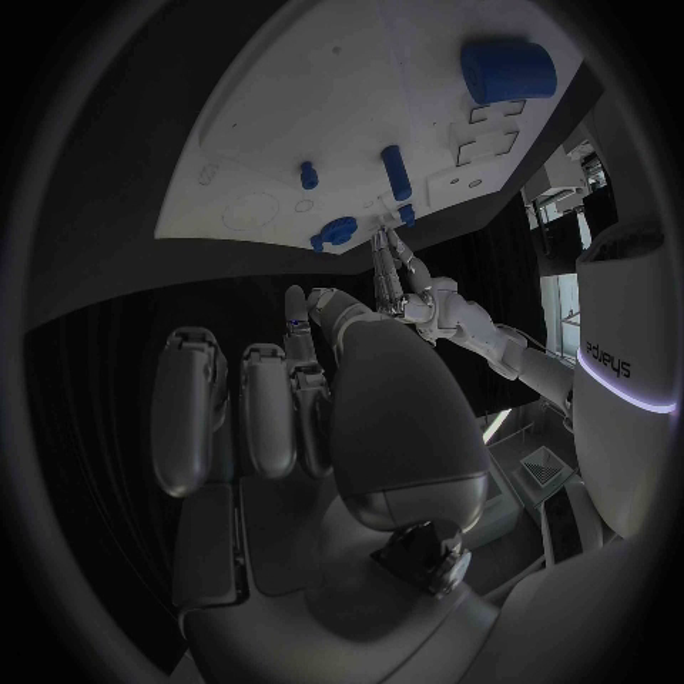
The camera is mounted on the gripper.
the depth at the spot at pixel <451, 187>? 223 mm
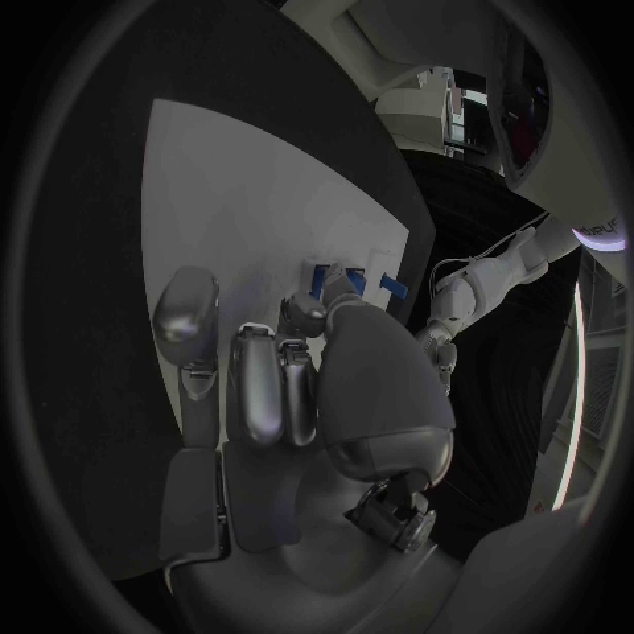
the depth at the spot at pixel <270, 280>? 129 mm
